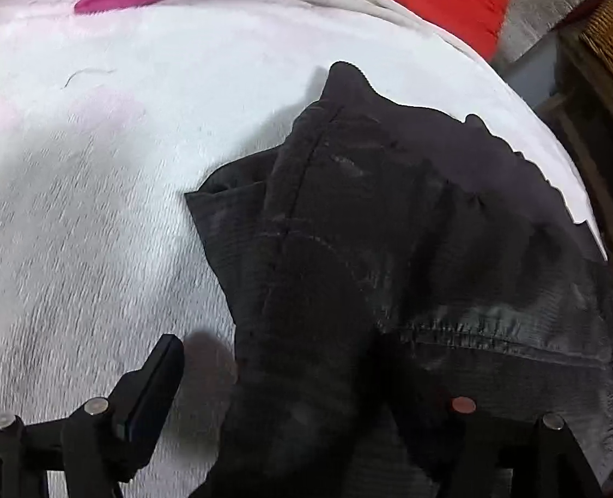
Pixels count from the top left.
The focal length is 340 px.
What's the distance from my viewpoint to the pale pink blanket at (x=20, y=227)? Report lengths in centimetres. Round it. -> 11 centimeters, roughly.
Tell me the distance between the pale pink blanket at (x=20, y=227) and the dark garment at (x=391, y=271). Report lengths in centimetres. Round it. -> It's about 16 centimeters.
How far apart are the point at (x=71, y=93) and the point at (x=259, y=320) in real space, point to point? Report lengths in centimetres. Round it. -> Looks like 16 centimeters.
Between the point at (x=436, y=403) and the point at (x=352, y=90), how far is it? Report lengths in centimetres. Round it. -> Roughly 20 centimeters in a straight line.
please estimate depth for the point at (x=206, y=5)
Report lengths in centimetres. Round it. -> 23 centimeters from the camera.
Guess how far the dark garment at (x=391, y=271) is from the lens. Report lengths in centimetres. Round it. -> 13 centimeters or so.
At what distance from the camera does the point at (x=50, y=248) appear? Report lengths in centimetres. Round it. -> Maybe 11 centimeters.
